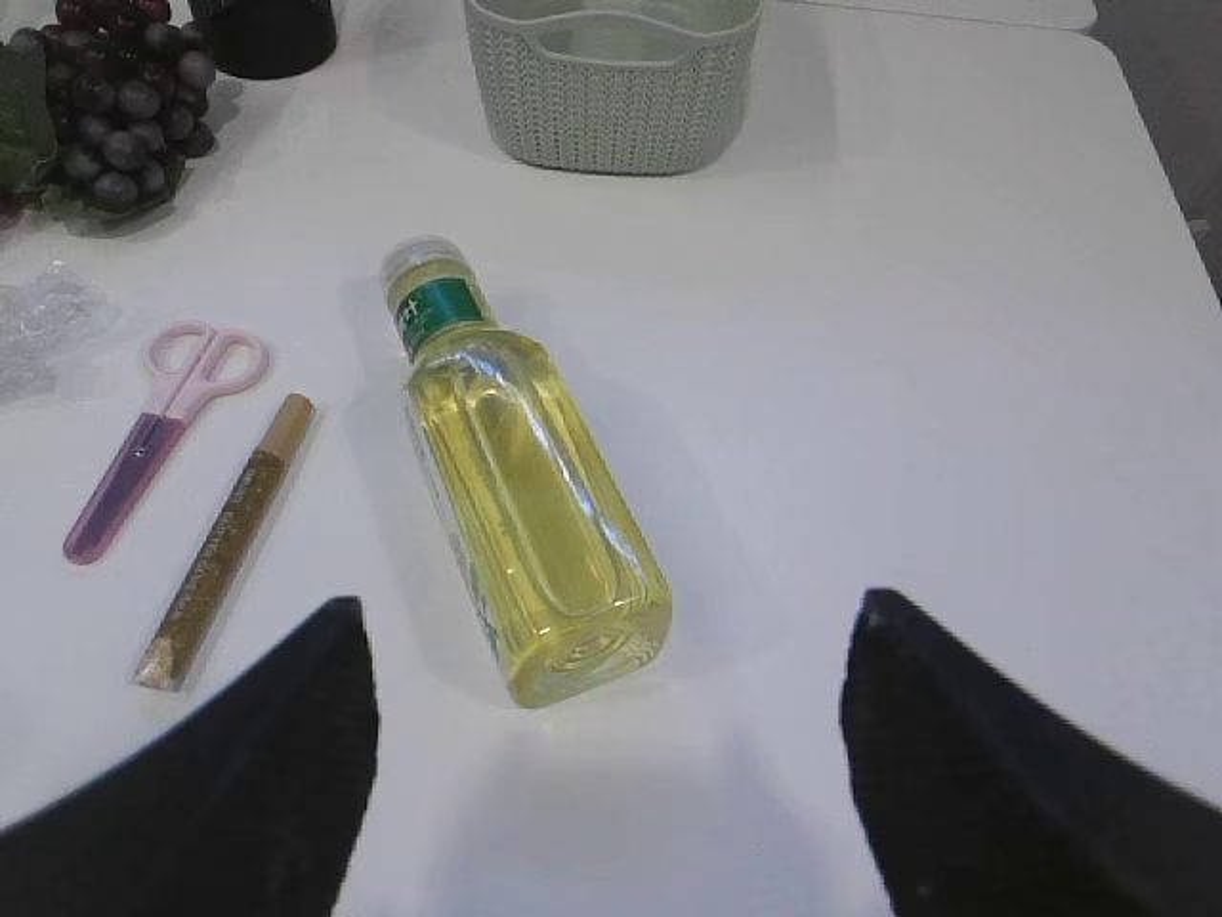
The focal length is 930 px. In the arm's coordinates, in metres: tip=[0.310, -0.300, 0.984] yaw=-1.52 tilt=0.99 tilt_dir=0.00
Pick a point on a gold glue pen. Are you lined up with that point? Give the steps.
Gold glue pen: at (167, 660)
Where the gripper would land, going straight down: (544, 857)
Offset right in the picture ≈ -0.132 m
Offset up in the picture ≈ 0.064 m
Picture right, in the arm's axes = (cos(yaw), sin(yaw)) = (cos(-1.52), sin(-1.52)) = (0.051, -0.999)
Picture up, in the arm's axes = (-sin(yaw), cos(yaw)) = (0.999, 0.051)
Move = offset right × picture right + offset up × picture up = -0.132 × (0.051, -0.999) + 0.064 × (0.999, 0.051) = (0.057, 0.135) m
Goal = tip + move = (0.310, -0.300) + (0.057, 0.135) = (0.367, -0.165) m
Distance to move = √(0.057² + 0.135²) = 0.147 m
Lined up (within 0.02 m)? 0.147 ≥ 0.02, so no
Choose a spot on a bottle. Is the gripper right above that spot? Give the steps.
Bottle: at (569, 593)
Where the gripper would land, going straight down: (544, 857)
Offset right in the picture ≈ 0.005 m
Offset up in the picture ≈ 0.072 m
Picture right, in the arm's axes = (cos(yaw), sin(yaw)) = (cos(-1.52), sin(-1.52)) = (0.051, -0.999)
Picture up, in the arm's axes = (-sin(yaw), cos(yaw)) = (0.999, 0.051)
Move = offset right × picture right + offset up × picture up = 0.005 × (0.051, -0.999) + 0.072 × (0.999, 0.051) = (0.072, -0.001) m
Goal = tip + move = (0.310, -0.300) + (0.072, -0.001) = (0.382, -0.301) m
Distance to move = √(0.072² + (-0.001)²) = 0.072 m
Lined up (within 0.02 m)? 0.072 ≥ 0.02, so no
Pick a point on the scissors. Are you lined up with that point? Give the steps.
Scissors: at (184, 386)
Where the gripper would land, going straight down: (544, 857)
Offset right in the picture ≈ -0.158 m
Offset up in the picture ≈ 0.188 m
Picture right, in the arm's axes = (cos(yaw), sin(yaw)) = (cos(-1.52), sin(-1.52)) = (0.051, -0.999)
Picture up, in the arm's axes = (-sin(yaw), cos(yaw)) = (0.999, 0.051)
Move = offset right × picture right + offset up × picture up = -0.158 × (0.051, -0.999) + 0.188 × (0.999, 0.051) = (0.180, 0.167) m
Goal = tip + move = (0.310, -0.300) + (0.180, 0.167) = (0.490, -0.133) m
Distance to move = √(0.180² + 0.167²) = 0.246 m
Lined up (within 0.02 m)? 0.246 ≥ 0.02, so no
